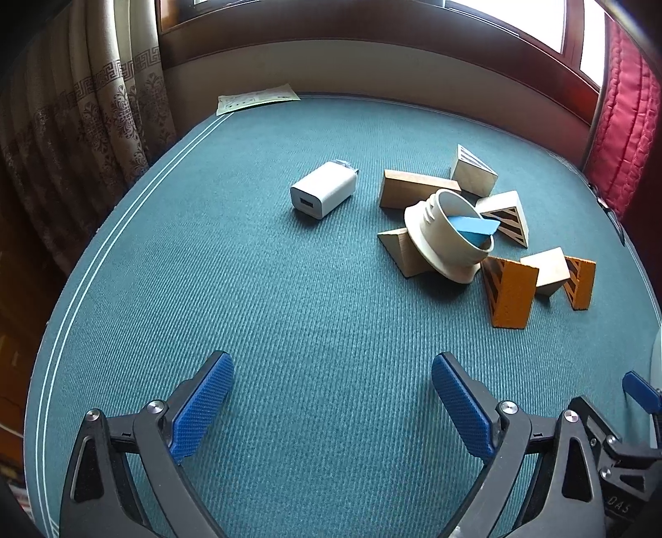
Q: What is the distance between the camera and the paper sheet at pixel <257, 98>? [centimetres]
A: 35.5 centimetres
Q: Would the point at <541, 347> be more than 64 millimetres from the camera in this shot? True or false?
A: true
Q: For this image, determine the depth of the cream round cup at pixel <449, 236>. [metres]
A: 0.129 metres
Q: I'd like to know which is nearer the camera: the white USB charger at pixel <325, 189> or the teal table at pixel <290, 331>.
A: the teal table
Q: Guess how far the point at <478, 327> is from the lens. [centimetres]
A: 13.1 centimetres
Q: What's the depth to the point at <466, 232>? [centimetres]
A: 12.9 centimetres
